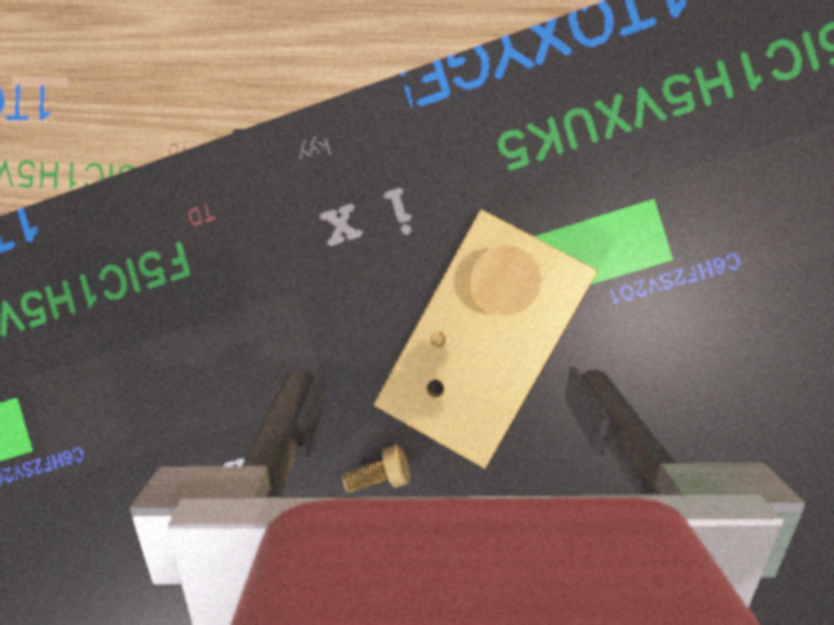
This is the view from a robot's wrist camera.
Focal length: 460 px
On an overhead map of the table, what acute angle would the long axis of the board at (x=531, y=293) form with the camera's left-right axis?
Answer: 61 deg
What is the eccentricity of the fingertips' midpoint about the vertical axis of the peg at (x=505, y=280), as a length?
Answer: 4.0 cm
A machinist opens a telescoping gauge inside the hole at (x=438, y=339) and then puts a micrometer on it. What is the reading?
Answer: 0.8 cm
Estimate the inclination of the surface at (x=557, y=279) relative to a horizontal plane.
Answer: 0 deg
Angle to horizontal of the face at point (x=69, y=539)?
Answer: 0 deg
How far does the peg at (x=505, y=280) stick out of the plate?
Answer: 1.6 cm
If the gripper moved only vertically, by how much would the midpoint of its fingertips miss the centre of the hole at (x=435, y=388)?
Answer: 2.1 cm
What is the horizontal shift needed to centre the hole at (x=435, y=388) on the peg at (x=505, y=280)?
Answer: 6.1 cm
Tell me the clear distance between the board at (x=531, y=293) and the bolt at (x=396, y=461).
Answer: 1.3 cm
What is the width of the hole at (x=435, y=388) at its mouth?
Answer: 0.9 cm
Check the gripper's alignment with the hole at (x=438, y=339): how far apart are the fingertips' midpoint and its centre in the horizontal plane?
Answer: 0.8 cm
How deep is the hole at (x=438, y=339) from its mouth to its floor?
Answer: 0.6 cm
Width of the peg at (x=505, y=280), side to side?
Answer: 3.1 cm
